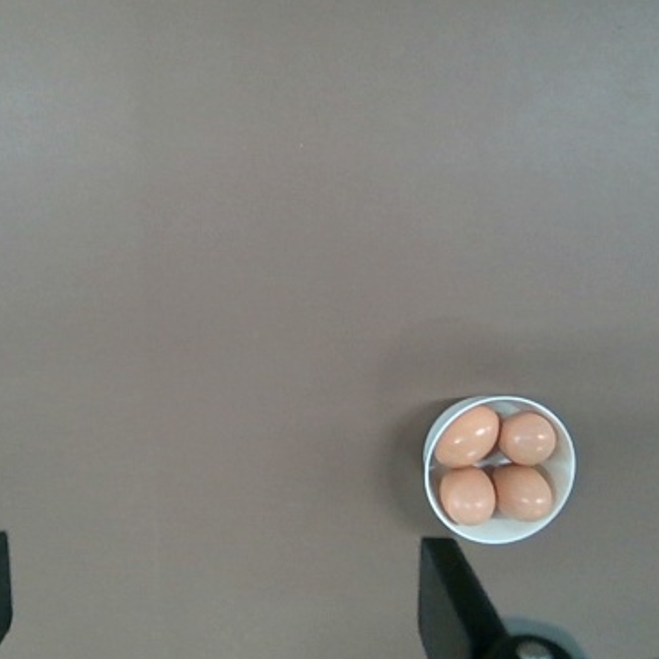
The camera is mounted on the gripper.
Which way is the white bowl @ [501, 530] from the fingertips, left or right, and how far? (in inches) Roughly 7.8 in to the right for the white bowl.
What is the separation between the fingertips and the smooth orange-brown egg @ [469, 438]? (in inches) About 16.2 in from the smooth orange-brown egg @ [469, 438].
How much approach distance remains between the fingertips and the white bowl? (in inches) 14.2 in forward.
